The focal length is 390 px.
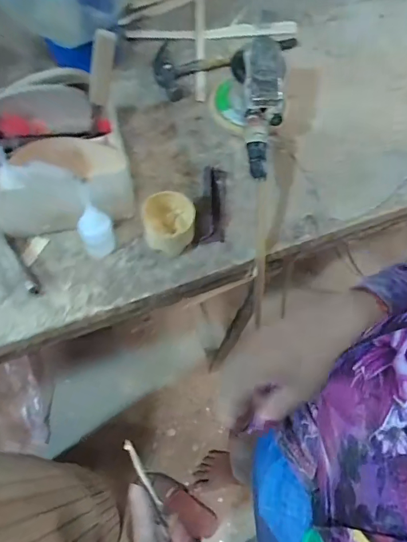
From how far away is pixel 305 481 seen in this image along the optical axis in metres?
0.28

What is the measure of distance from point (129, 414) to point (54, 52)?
909mm

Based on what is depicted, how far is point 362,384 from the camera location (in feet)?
0.70

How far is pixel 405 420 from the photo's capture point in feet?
0.60

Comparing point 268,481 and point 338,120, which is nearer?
point 268,481

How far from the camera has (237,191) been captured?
50.3 cm

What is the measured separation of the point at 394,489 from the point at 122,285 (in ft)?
1.06

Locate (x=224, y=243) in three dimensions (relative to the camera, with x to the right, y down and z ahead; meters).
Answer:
(0.025, -0.032, 0.467)

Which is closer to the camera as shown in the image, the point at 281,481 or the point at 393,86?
the point at 281,481

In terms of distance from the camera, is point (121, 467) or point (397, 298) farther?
point (121, 467)

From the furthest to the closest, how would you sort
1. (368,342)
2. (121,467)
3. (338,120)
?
(121,467), (338,120), (368,342)

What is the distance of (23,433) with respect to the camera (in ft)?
3.54

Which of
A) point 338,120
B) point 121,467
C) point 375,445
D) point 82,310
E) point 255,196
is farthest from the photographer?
point 121,467

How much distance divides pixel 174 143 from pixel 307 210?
0.20 metres

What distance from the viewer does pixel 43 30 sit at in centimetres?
50.3

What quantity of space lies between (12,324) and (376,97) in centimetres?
58.5

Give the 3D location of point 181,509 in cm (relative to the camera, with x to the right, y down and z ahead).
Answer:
(-5.7, 62.9, 103.1)

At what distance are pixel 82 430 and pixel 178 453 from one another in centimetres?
28.7

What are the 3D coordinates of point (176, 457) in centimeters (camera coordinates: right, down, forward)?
(-7.7, 52.2, 109.3)

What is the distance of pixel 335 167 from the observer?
0.54 metres

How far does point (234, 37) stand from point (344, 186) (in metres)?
0.32

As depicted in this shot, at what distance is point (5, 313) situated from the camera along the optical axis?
16.23 inches

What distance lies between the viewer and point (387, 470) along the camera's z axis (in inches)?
7.14
